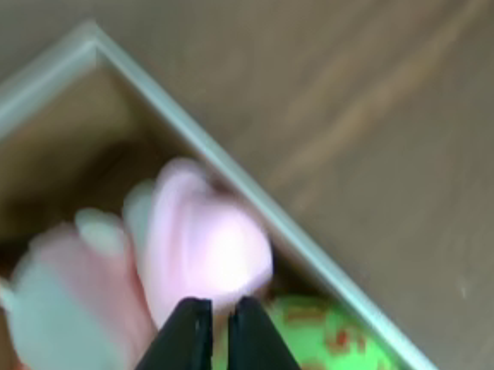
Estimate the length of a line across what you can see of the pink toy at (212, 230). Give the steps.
Real size ≈ 4.0 cm
Edge pixels: (138, 251), (254, 220)
Apparent size = sqrt((254 - 138)^2 + (251 - 220)^2) = 120 px
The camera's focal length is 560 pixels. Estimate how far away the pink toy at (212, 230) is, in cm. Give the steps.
Distance from the camera = focal length * real size / apparent size = 560 * 4.0 / 120 = 18.7 cm
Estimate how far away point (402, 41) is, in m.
0.307
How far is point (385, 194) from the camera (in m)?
0.276
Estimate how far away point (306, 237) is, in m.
0.270
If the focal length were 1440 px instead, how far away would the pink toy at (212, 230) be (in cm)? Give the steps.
Distance from the camera = focal length * real size / apparent size = 1440 * 4.0 / 120 = 48.0 cm
